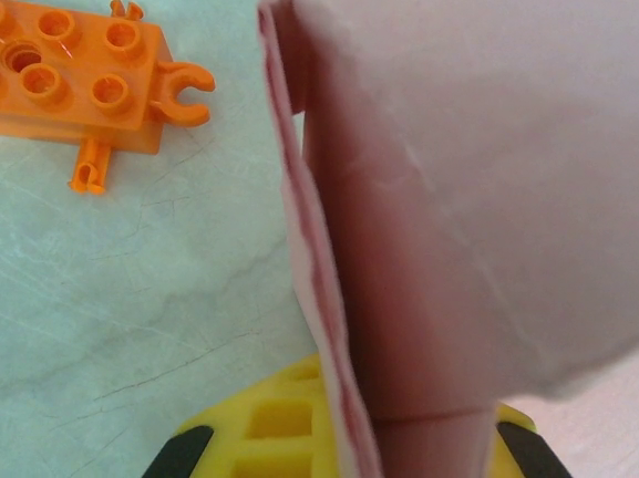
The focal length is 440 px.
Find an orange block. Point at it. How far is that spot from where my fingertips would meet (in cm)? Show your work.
Where the fingertips would meet: at (351, 378), depth ≈ 9.3 cm
Orange block: at (92, 80), depth ≈ 11.1 cm
Forward = object depth − fingertip depth = 11.1 − 9.3 = 1.8 cm
Right of the fingertips ≈ -6.7 cm
Down from the fingertips ≈ -7.0 cm
Straight-line distance = √(forward² + right² + down²) = √(1.8² + (-6.7)² + (-7.0)²) = 9.9 cm
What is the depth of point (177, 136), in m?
0.132
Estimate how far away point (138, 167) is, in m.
0.128
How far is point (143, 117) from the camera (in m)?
0.113
